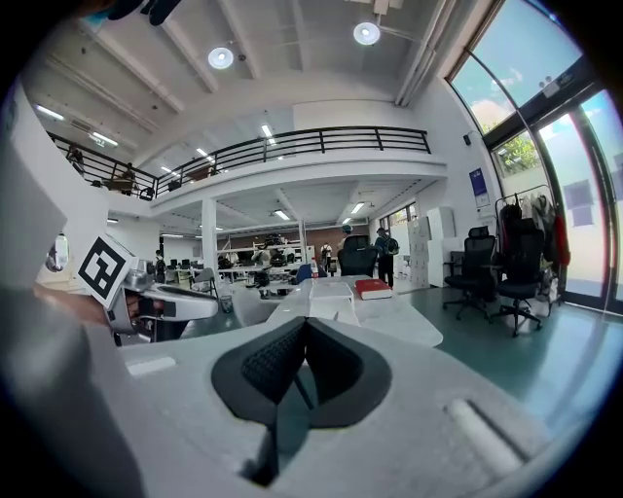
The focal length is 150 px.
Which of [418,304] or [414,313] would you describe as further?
[418,304]

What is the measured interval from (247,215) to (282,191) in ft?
7.250

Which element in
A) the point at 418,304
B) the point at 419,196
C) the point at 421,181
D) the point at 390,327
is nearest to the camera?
the point at 390,327

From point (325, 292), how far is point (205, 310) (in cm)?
58.5

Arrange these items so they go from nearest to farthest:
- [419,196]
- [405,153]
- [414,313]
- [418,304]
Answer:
[414,313], [418,304], [405,153], [419,196]

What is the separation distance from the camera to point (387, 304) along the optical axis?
640mm

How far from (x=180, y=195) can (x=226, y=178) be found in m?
1.493

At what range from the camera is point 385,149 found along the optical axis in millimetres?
2669

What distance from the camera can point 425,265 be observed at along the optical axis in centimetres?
297.5

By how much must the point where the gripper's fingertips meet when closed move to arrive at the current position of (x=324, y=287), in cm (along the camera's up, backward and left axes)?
(-17.8, -68.6, -9.3)

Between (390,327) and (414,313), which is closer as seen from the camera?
(390,327)

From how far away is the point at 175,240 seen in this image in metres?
4.752

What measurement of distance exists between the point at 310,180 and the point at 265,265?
1.973m

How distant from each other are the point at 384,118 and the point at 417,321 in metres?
4.326

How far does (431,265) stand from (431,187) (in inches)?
76.13

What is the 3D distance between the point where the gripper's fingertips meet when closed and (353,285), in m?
1.067

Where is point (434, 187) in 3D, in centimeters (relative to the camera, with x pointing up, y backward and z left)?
(142.7, -280.1, -305.8)

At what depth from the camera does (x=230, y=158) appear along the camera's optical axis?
301.7 cm

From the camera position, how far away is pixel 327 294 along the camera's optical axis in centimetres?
66.5

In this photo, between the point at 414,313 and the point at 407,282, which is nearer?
the point at 414,313

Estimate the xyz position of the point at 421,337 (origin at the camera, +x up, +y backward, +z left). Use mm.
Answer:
(-289, -350, -350)

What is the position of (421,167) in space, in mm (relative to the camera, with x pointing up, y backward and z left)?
(1585, -2355, -2273)

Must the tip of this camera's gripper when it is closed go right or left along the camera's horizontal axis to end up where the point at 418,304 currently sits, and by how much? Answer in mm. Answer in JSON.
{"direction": "right", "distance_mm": 1784}

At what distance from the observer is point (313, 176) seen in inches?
101.15

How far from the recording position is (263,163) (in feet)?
8.433

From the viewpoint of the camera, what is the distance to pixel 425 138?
2.540m

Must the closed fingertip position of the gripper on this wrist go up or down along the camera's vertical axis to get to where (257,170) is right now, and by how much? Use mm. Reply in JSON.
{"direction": "up", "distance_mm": 1503}
